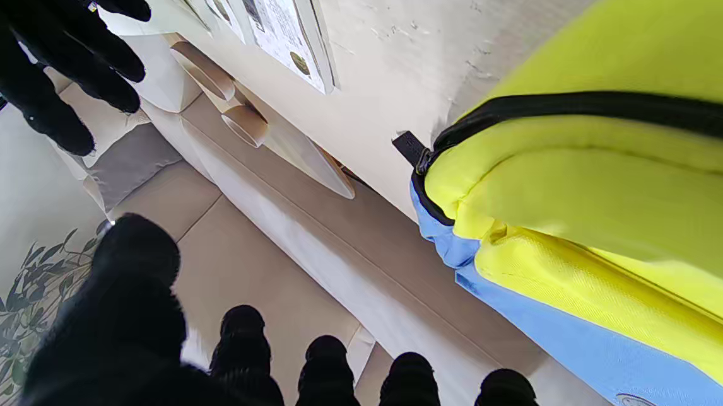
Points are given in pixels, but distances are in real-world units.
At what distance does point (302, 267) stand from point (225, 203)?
0.687 feet

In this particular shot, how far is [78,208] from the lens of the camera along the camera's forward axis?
0.68 metres

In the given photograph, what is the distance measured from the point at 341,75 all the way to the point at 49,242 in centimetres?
71.9

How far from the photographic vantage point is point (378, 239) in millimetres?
562

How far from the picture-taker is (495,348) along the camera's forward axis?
0.48m

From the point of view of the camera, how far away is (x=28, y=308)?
1.957ft

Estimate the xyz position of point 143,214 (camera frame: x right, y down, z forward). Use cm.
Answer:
(-43.9, 2.2, 66.9)

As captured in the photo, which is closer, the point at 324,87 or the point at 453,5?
the point at 453,5

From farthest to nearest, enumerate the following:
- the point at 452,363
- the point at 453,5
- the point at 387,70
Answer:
the point at 452,363 → the point at 387,70 → the point at 453,5

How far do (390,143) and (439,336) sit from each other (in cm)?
29.9

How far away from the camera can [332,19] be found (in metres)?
0.25

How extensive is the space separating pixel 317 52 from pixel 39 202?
764 millimetres

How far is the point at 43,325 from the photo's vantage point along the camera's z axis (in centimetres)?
58.2

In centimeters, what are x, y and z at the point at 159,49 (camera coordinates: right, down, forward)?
(-49.7, -37.9, 82.6)

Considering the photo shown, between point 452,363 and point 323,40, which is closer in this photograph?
point 323,40

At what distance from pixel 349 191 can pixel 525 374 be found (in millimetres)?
373

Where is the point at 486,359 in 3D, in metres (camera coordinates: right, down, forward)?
(0.170, 0.214, 0.476)

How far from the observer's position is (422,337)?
0.50 m

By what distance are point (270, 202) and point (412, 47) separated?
471 millimetres

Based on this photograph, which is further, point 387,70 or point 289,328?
point 289,328

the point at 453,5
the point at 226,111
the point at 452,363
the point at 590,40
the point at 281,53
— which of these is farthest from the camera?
the point at 226,111

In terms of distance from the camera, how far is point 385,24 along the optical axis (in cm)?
21.4

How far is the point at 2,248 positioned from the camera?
0.64 m
